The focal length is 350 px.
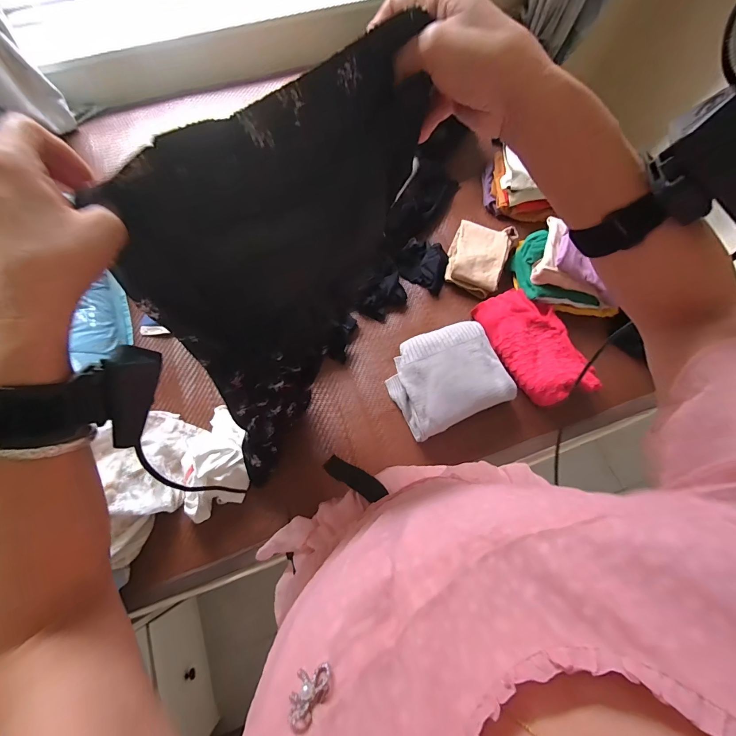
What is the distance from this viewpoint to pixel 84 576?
230 millimetres

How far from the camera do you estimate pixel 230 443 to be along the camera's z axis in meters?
0.767

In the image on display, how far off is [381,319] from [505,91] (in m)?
0.707

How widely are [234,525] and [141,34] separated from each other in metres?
1.436

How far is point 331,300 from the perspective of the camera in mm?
856

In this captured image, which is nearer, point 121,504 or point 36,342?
point 36,342

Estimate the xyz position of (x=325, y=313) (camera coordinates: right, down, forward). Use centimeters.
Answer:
(-10.4, -13.3, 85.0)

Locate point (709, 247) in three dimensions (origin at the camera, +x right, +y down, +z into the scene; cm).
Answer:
(23.2, -8.2, 23.5)

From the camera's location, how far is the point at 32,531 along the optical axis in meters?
0.207

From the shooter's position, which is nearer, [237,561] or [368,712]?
[368,712]

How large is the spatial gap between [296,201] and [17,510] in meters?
0.711

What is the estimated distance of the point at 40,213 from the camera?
195 millimetres

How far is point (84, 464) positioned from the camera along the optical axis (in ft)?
0.770

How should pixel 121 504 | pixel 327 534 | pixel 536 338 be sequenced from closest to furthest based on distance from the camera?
pixel 327 534
pixel 121 504
pixel 536 338

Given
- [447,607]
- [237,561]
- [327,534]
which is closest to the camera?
[447,607]

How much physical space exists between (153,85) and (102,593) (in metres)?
1.480

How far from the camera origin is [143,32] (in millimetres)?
1045

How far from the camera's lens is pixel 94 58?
100.4 cm

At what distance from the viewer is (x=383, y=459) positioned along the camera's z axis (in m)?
0.815

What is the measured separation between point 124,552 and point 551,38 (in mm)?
1924

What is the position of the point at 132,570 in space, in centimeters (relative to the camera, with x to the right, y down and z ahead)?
(-48.3, 41.5, 71.2)

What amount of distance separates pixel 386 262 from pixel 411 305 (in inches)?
5.17
